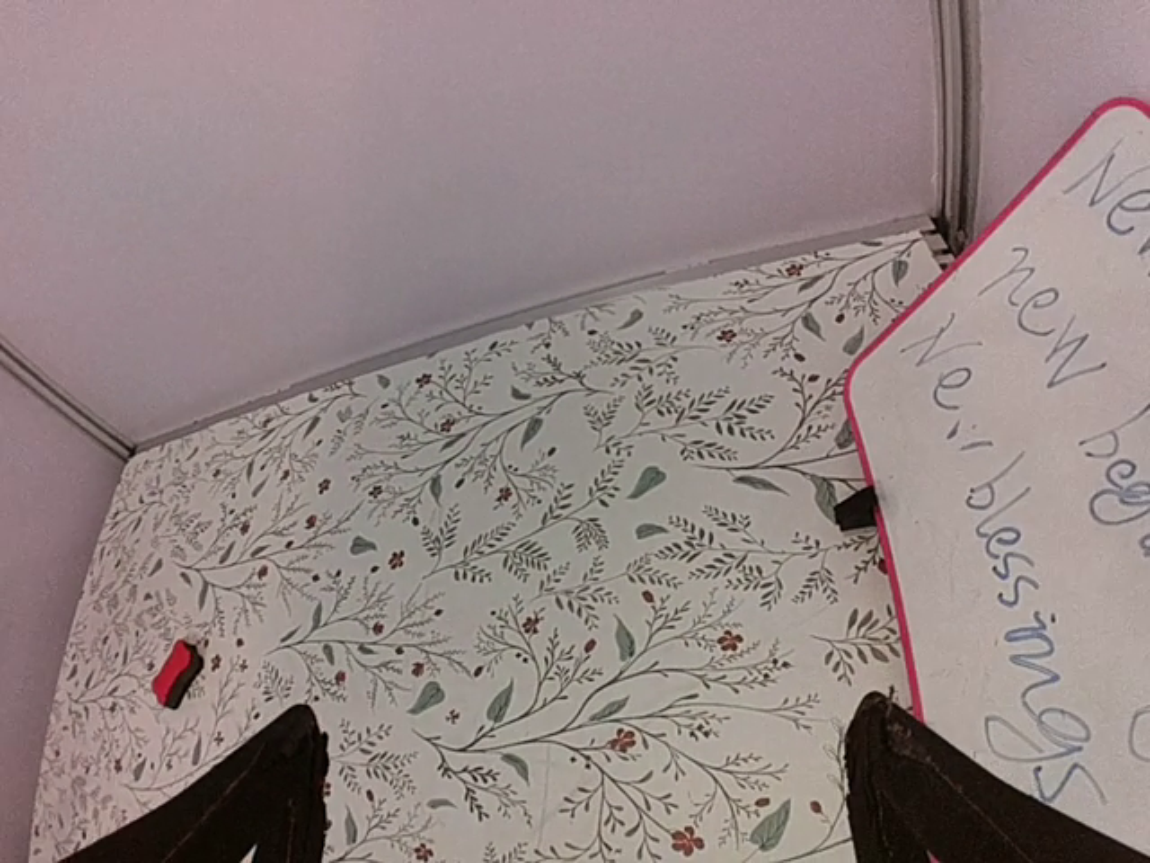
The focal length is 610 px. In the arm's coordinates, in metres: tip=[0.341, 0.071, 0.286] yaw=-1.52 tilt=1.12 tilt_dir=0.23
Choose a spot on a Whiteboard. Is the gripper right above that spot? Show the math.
Whiteboard: pixel (999, 403)
Going straight down, the gripper lands at: (758, 789)
Error right in the picture ≈ 0.172 m
Error up in the picture ≈ 0.155 m
Picture right, in the arm's axes = (cos(yaw), sin(yaw)) = (cos(-1.52), sin(-1.52)) = (0.051, -0.999)
Picture up, in the arm's axes = (-sin(yaw), cos(yaw)) = (0.999, 0.051)
Move = error right × picture right + error up × picture up = 0.172 × (0.051, -0.999) + 0.155 × (0.999, 0.051) = (0.164, -0.164) m
Goal = tip + move = (0.341, 0.071) + (0.164, -0.164) = (0.505, -0.093) m
Distance to move = √(0.164² + (-0.164)²) = 0.232 m
Lined up (within 0.02 m)? 0.232 ≥ 0.02, so no
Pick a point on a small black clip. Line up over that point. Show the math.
Small black clip: pixel (856, 511)
Going straight down, the gripper lands at: (758, 789)
Error right in the picture ≈ 0.086 m
Error up in the picture ≈ 0.149 m
Picture right, in the arm's axes = (cos(yaw), sin(yaw)) = (cos(-1.52), sin(-1.52)) = (0.051, -0.999)
Picture up, in the arm's axes = (-sin(yaw), cos(yaw)) = (0.999, 0.051)
Move = error right × picture right + error up × picture up = 0.086 × (0.051, -0.999) + 0.149 × (0.999, 0.051) = (0.153, -0.078) m
Goal = tip + move = (0.341, 0.071) + (0.153, -0.078) = (0.494, -0.007) m
Distance to move = √(0.153² + (-0.078)²) = 0.172 m
Lined up already (within 0.02 m)? 0.172 ≥ 0.02, so no
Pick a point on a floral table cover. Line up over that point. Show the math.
Floral table cover: pixel (548, 574)
Going straight down, the gripper lands at: (758, 789)
Error right in the picture ≈ -0.128 m
Error up in the picture ≈ 0.162 m
Picture right, in the arm's axes = (cos(yaw), sin(yaw)) = (cos(-1.52), sin(-1.52)) = (0.051, -0.999)
Picture up, in the arm's axes = (-sin(yaw), cos(yaw)) = (0.999, 0.051)
Move = error right × picture right + error up × picture up = -0.128 × (0.051, -0.999) + 0.162 × (0.999, 0.051) = (0.155, 0.136) m
Goal = tip + move = (0.341, 0.071) + (0.155, 0.136) = (0.496, 0.207) m
Distance to move = √(0.155² + 0.136²) = 0.206 m
Lined up already (within 0.02 m)? 0.206 ≥ 0.02, so no
